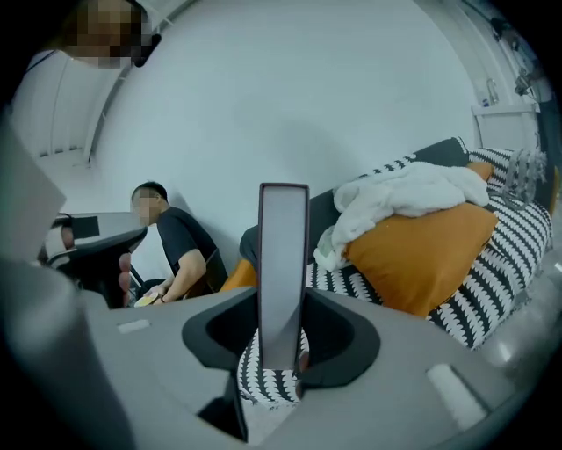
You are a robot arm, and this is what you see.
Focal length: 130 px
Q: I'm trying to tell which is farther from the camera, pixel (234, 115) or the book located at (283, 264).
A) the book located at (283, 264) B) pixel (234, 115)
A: B)
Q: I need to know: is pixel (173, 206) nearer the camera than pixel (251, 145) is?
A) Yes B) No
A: B)
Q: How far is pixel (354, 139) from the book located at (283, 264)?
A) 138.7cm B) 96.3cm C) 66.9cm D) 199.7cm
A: C)
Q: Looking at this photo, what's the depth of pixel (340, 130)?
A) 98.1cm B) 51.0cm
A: B)
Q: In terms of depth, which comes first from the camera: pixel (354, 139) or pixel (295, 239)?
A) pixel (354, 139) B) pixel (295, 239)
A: B)
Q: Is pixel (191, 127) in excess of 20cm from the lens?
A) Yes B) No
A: A)
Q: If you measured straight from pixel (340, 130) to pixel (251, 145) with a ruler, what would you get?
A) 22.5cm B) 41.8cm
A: B)
